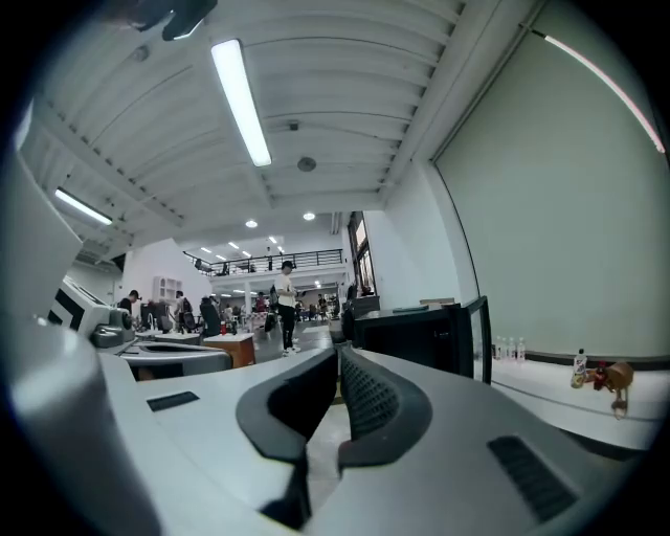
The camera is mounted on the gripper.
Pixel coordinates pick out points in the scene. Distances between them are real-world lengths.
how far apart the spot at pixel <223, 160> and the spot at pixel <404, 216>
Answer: The Euclidean distance from the spot at pixel <223, 160> to the spot at pixel <404, 216> measures 2.65 m.
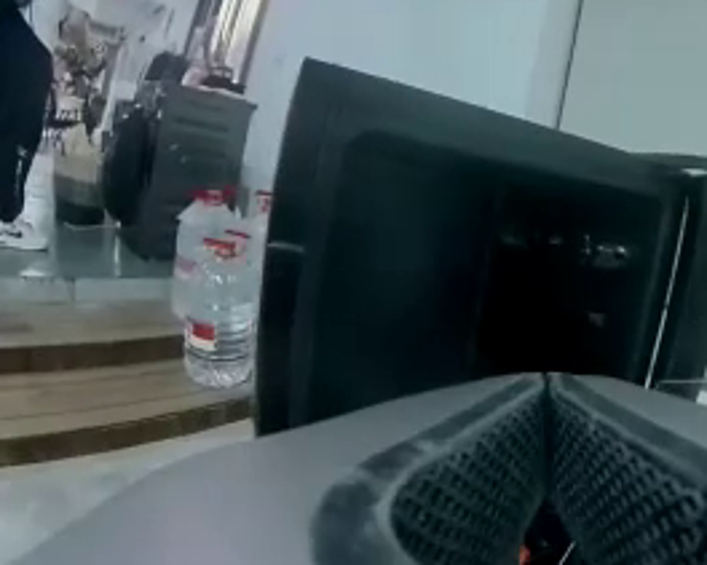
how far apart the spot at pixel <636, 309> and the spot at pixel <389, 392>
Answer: The Euclidean distance from the spot at pixel <636, 309> to the spot at pixel <389, 392> measures 0.40 m.
